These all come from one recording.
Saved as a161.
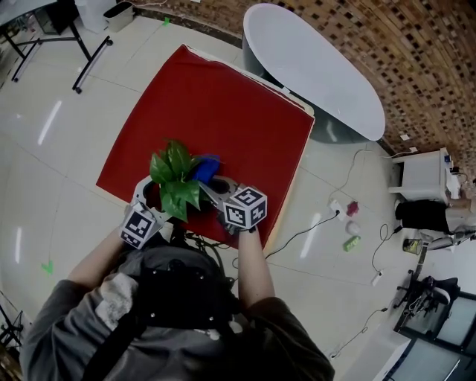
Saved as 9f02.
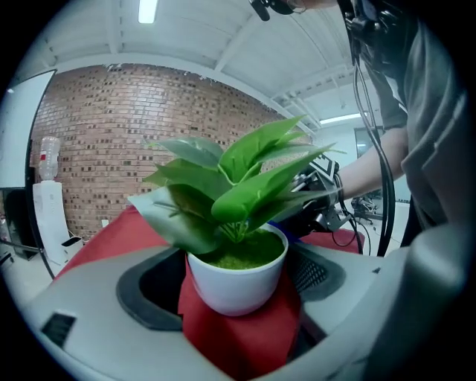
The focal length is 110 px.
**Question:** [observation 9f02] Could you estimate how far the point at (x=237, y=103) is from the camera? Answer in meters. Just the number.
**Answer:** 1.72

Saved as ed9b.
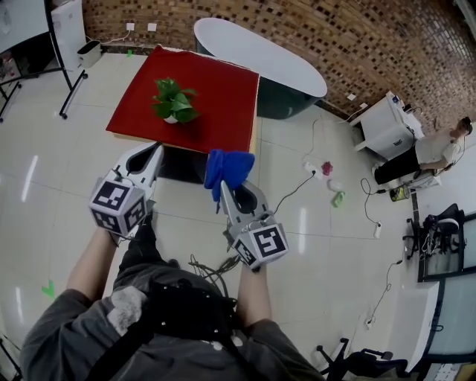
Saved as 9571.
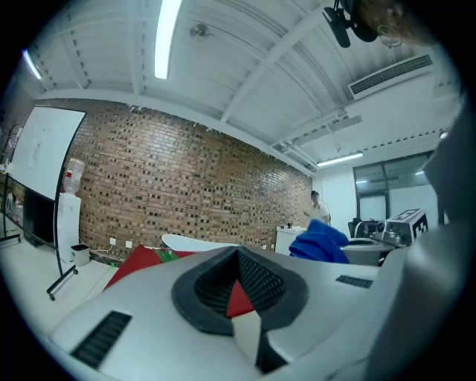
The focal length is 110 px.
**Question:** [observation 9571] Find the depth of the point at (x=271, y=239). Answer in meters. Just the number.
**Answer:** 2.47

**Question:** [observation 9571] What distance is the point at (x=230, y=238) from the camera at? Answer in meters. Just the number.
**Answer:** 1.96

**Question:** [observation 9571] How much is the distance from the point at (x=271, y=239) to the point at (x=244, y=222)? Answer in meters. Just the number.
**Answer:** 0.92

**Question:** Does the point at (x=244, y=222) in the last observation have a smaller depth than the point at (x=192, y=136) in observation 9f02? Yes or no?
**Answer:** No

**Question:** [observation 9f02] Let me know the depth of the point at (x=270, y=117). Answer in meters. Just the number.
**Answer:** 2.21

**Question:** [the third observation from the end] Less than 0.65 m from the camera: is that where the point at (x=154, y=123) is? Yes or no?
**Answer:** No

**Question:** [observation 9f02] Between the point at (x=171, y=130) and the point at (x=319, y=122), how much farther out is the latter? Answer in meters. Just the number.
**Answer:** 1.41

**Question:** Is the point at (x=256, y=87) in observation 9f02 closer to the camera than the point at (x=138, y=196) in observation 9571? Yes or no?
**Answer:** No

